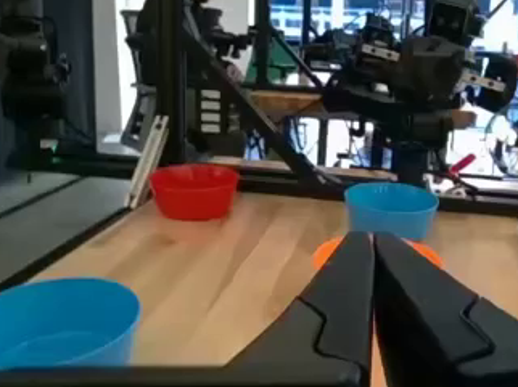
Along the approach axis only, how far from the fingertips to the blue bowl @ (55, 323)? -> 0.242 metres more.
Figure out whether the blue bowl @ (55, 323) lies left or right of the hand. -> Should be left.
